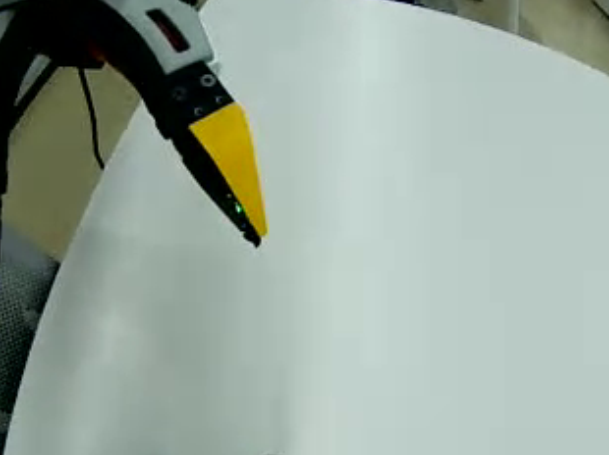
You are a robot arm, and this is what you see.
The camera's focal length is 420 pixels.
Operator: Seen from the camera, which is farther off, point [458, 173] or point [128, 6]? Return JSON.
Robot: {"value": "point [458, 173]"}
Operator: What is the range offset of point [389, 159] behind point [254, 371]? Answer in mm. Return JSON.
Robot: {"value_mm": 113}
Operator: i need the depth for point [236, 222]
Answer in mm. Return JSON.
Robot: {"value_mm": 144}
